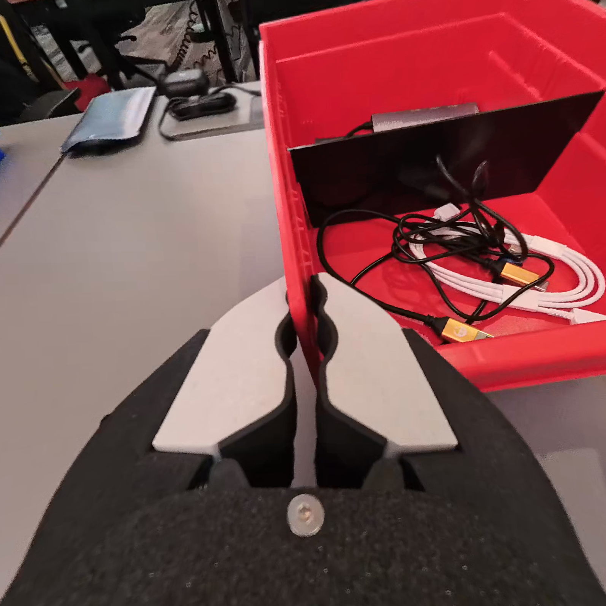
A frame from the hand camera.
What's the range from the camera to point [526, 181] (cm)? Roughly 23.3 cm.
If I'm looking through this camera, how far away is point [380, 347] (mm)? I'd say 87 mm.
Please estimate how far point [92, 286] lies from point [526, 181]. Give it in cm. The distance is about 38.3 cm.
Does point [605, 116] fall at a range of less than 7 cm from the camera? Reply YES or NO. NO.
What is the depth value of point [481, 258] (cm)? The depth is 20.8 cm.
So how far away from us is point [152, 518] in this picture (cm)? Approximately 4.9 cm.
